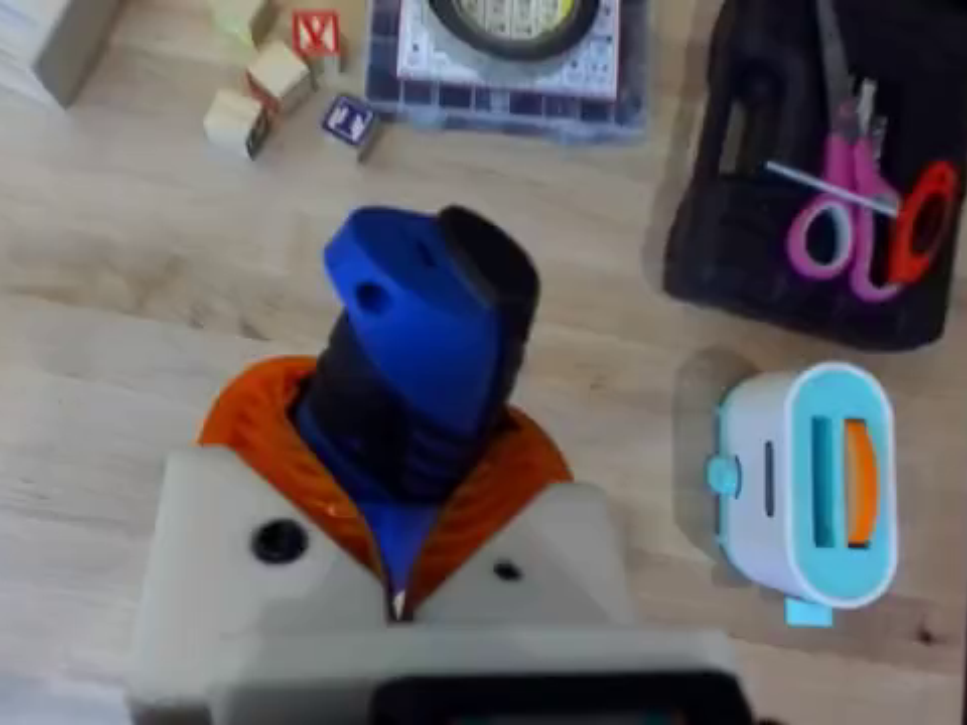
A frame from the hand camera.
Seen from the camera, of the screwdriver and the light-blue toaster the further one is the light-blue toaster.
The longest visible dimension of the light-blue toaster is 14.8 cm.
